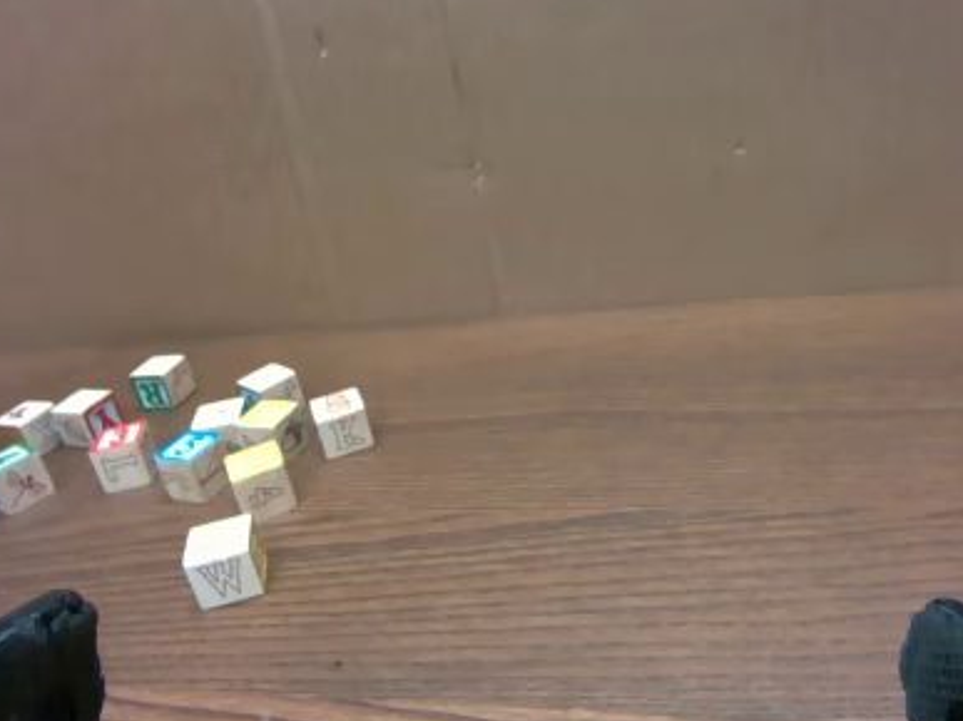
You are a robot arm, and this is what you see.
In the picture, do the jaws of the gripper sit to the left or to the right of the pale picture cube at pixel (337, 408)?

right

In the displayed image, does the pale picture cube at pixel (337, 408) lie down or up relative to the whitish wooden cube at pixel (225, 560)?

up

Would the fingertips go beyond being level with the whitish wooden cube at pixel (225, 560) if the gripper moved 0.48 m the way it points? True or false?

true

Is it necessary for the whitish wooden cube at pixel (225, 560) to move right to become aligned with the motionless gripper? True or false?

true

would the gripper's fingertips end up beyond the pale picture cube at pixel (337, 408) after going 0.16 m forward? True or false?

false

